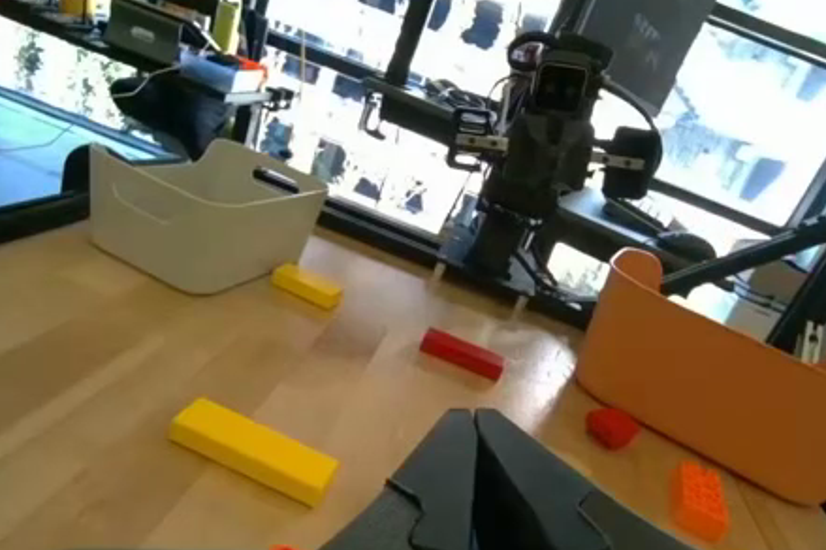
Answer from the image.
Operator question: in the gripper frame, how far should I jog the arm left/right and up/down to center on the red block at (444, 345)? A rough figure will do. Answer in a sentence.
To center the red block at (444, 345) on the tool axis, the gripper moves 2 cm right and 14 cm down.

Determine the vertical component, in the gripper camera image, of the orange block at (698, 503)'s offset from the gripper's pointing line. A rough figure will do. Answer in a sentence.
Offset is 22 cm down.

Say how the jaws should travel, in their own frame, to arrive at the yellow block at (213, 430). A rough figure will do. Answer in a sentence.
The gripper should go 12 cm left, 11 cm down and 20 cm forward.

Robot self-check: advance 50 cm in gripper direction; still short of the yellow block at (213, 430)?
no

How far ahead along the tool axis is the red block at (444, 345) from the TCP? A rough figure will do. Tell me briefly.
The red block at (444, 345): 42 cm.

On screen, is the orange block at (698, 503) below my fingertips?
Yes.

